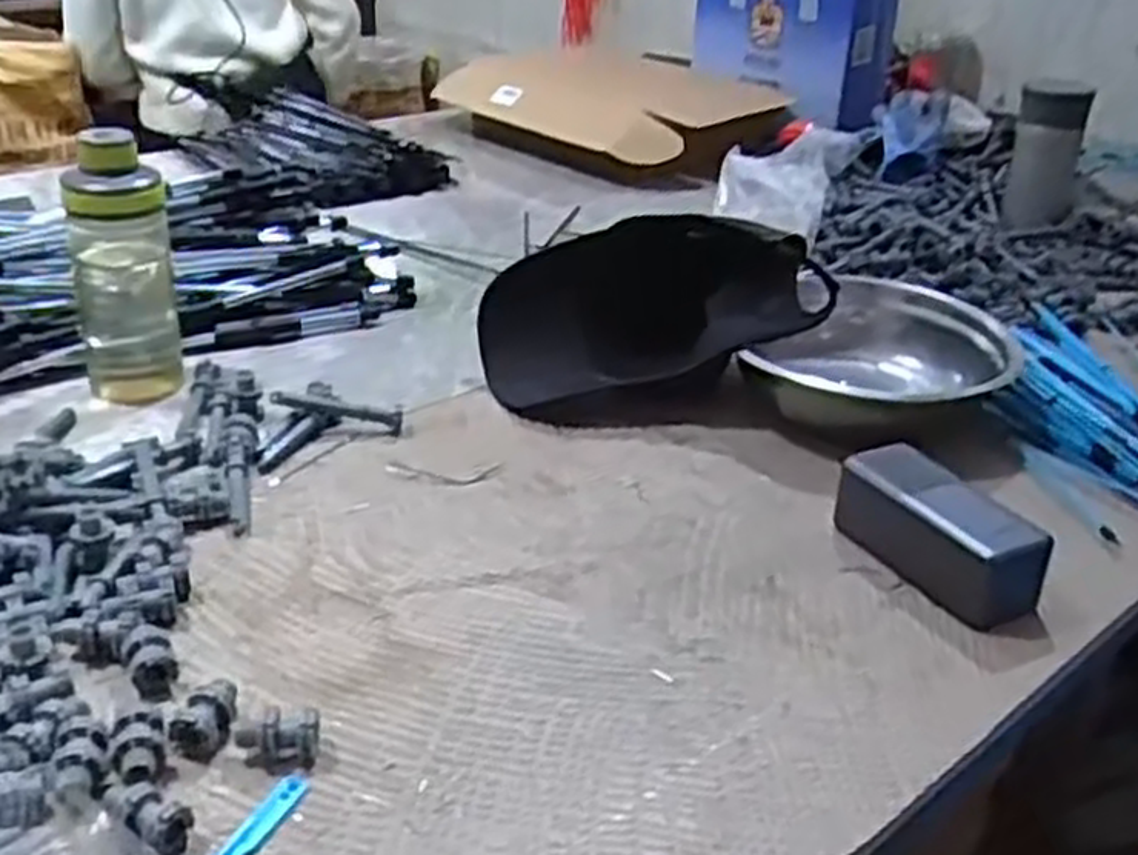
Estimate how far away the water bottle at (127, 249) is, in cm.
81.1
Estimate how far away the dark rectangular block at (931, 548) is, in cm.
68.4
